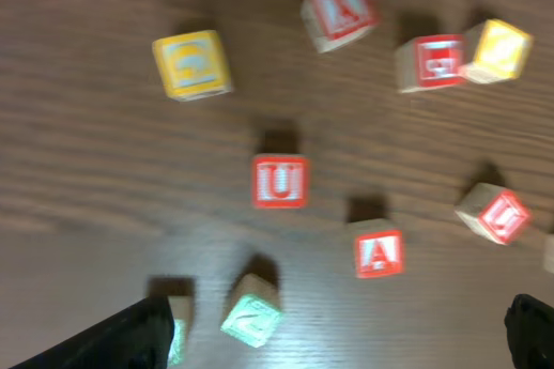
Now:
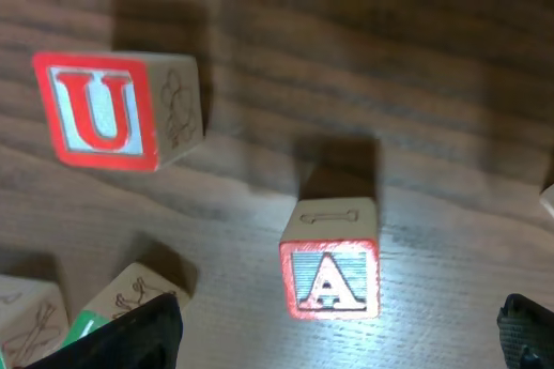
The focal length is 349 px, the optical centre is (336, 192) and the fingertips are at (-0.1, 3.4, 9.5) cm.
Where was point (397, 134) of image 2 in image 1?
[394, 186]
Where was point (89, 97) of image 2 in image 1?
[275, 175]
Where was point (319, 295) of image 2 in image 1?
[372, 263]
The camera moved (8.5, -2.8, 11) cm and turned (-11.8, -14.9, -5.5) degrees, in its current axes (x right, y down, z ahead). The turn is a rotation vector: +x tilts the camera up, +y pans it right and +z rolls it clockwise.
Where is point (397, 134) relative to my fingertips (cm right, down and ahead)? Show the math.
Match in image 1: (394, 186)
Lens distortion: small
Without the rotation = (394, 186) rotated by (11.8, 14.9, 5.5) degrees = (501, 120)
Parallax in x = 501 - 397 = 104 px
Pixels from centre = 501 - 336 = 165 px
Depth = (focal length * move right - pixels from centre * move ahead) / parallax = (349 * 8.5 - 165 * 11) / 104 = (2966.5 - 1815) / 104 = 1151.5 / 104 = 11.1 cm
Right of the camera = (x - centre x) * depth / focal length = (397 - 336) * 11.1 / 349 = 1.9 cm
Down from the camera = (y - centre y) * depth / focal length = (134 - 192) * 11.1 / 349 = -1.8 cm
From the fingertips = (right, down, depth) - fingertips = (1.9, -1.8, 11.1) - (-0.1, 3.4, 9.5) = (2.0, -5.2, 1.6) cm
If I closed now, would that point be between the fingertips? no
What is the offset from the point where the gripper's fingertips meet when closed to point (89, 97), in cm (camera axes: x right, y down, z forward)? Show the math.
Match in image 1: (275, 175)
Lens distortion: small
Without the rotation = (275, 175) rotated by (11.8, 14.9, 5.5) degrees = (372, 100)
Parallax in x = 372 - 89 = 283 px
Pixels from centre = 372 - 336 = 36 px
Depth = (focal length * move right - pixels from centre * move ahead) / parallax = (349 * 8.5 - 36 * 11) / 283 = (2966.5 - 396) / 283 = 2570.5 / 283 = 9.1 cm
Right of the camera = (x - centre x) * depth / focal length = (89 - 336) * 9.1 / 349 = -6.4 cm
Down from the camera = (y - centre y) * depth / focal length = (97 - 192) * 9.1 / 349 = -2.5 cm
From the fingertips = (right, down, depth) - fingertips = (-6.4, -2.5, 9.1) - (-0.1, 3.4, 9.5) = (-6.3, -5.9, -0.4) cm
If I closed now, would that point be between the fingertips? no
